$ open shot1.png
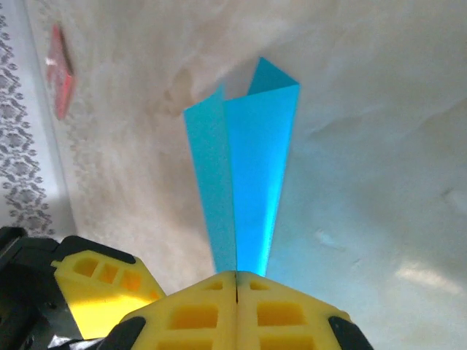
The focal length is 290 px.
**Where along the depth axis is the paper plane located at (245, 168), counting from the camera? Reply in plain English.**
It's about 5.5 inches away.

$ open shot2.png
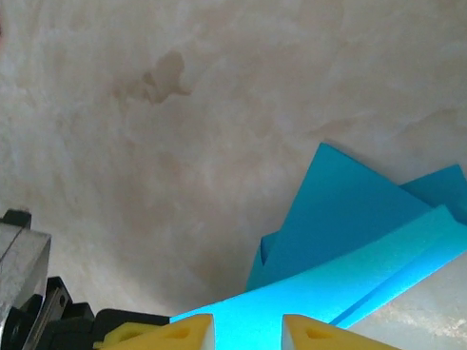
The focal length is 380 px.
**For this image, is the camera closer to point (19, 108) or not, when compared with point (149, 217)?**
no

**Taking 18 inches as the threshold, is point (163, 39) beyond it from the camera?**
no

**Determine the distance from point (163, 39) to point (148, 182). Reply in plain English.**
Somewhere around 3.5 inches.

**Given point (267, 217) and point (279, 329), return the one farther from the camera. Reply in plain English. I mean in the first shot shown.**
Point (267, 217), it's more distant.

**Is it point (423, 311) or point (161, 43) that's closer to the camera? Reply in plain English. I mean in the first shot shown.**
Point (423, 311).

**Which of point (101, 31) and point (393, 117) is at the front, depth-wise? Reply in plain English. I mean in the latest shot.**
I'd say point (393, 117).

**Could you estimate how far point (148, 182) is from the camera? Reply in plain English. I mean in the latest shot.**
9.8 inches from the camera.

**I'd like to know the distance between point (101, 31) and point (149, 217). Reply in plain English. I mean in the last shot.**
Just about 5.3 inches.

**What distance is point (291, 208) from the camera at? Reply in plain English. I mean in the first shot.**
It's about 5.3 inches away.

